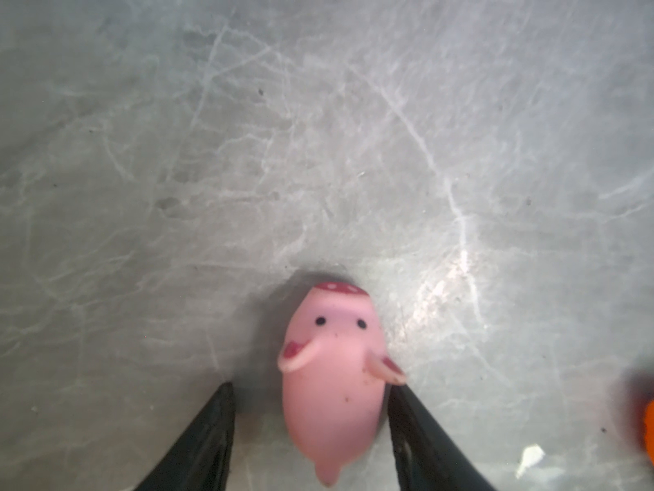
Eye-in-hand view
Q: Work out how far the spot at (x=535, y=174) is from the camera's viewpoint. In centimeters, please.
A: Looks like 9.8 centimeters.
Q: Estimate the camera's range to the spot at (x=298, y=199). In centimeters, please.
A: Roughly 9.3 centimeters from the viewpoint.
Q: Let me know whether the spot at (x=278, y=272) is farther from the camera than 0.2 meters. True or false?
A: False
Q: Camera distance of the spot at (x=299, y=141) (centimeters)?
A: Depth: 9.1 centimeters.
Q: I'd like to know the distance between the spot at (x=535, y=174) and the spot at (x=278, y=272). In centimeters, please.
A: My estimate is 9.4 centimeters.
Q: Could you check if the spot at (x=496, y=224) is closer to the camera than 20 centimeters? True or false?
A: True
